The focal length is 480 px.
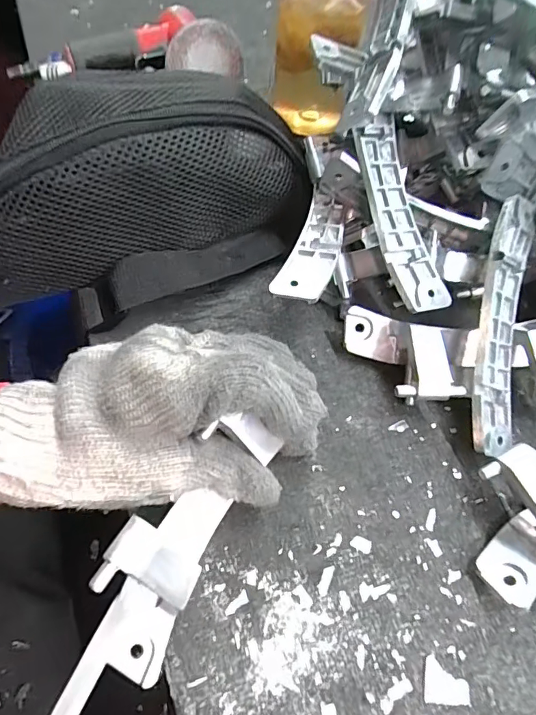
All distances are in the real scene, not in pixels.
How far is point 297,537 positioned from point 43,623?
0.692 feet

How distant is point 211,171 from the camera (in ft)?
0.98

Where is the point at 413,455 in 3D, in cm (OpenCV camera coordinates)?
(8.5, 5.7, 27.8)

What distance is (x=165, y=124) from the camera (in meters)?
0.27

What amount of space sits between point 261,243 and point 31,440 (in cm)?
20.9

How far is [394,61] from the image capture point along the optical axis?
0.863 feet

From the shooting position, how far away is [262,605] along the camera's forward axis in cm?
23.3

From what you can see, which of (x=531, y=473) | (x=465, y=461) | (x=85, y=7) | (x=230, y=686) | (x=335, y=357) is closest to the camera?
(x=230, y=686)

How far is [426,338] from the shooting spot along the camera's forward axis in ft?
0.93

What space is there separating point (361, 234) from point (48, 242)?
0.20 meters

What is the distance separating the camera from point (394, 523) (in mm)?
258

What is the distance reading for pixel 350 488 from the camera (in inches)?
10.46

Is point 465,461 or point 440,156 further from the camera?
point 440,156

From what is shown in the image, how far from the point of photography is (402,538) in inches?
10.02

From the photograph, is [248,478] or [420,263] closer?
[248,478]

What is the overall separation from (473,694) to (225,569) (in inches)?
5.03

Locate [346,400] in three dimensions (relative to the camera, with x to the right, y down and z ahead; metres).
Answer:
(0.049, 0.026, 0.294)

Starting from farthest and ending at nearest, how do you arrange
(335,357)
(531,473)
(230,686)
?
(335,357) → (531,473) → (230,686)

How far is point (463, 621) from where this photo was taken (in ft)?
0.77

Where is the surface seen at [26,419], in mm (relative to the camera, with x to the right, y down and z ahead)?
(-108, 28, 213)

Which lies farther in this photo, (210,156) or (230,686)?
(210,156)

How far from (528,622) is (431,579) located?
50 mm

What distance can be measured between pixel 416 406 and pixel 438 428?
19mm
